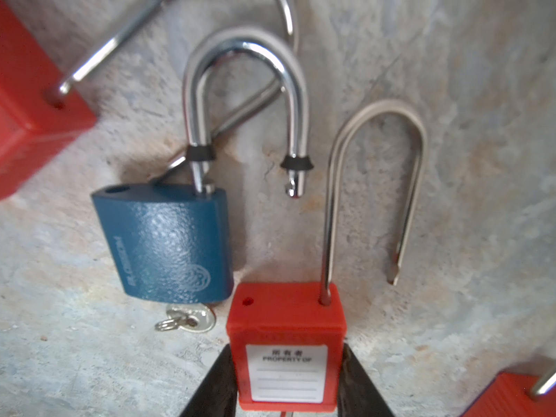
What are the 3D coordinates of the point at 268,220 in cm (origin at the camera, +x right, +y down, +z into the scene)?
(-0.3, 0.4, 8.0)

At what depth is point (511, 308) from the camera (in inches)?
3.57

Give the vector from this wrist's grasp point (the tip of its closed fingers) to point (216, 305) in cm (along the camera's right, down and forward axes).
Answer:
(-2.6, -1.8, 0.6)

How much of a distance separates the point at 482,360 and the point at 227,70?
152 mm

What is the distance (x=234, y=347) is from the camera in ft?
0.245

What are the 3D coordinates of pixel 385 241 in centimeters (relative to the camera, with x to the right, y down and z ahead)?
(3.8, 1.1, 8.1)

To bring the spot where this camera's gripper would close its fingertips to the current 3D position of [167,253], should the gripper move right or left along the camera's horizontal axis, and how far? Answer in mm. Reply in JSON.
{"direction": "left", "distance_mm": 33}

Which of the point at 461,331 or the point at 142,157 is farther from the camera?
the point at 461,331

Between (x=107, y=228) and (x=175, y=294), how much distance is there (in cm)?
2.7

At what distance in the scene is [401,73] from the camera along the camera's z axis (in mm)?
62

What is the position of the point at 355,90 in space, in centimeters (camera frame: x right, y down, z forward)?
(2.1, -2.9, 6.4)

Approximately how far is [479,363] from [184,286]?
0.135 meters

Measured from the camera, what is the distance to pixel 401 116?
6.6 cm

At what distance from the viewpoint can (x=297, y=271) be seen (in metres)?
0.088

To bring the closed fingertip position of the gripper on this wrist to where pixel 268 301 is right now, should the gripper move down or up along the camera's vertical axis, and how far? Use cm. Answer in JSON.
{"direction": "up", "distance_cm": 2.6}

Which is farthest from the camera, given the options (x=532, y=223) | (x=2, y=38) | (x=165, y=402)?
(x=165, y=402)

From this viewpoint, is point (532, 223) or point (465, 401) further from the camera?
point (465, 401)

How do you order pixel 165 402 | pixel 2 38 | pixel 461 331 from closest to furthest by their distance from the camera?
pixel 2 38 → pixel 461 331 → pixel 165 402

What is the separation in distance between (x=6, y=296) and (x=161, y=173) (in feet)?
0.308

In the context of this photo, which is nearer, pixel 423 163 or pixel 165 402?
pixel 423 163

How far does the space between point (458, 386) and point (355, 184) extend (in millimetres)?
119

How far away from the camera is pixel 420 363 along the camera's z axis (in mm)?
105

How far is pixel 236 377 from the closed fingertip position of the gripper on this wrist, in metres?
0.019

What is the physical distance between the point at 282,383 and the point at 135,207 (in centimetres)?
7.1

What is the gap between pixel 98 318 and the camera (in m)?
0.102

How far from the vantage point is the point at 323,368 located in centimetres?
7.5

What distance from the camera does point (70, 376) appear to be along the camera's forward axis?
12.0 cm
